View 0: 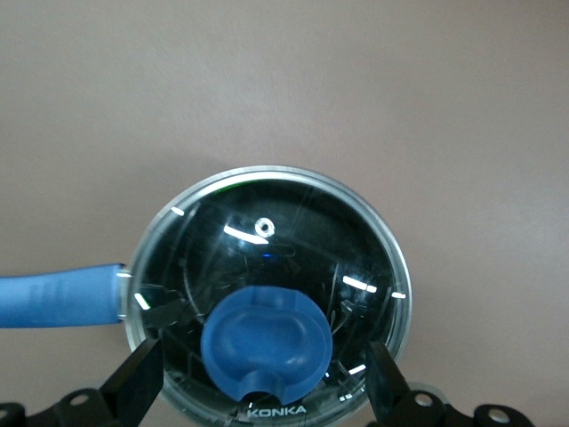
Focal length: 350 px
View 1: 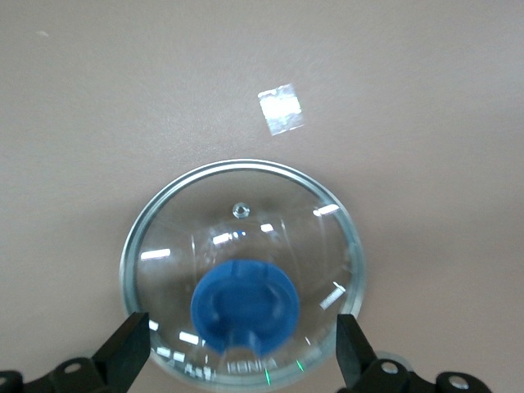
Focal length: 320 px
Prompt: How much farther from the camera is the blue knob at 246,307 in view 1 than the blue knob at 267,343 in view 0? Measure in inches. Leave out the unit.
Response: 1.0

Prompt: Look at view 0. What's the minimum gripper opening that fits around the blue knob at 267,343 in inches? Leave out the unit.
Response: 2.5

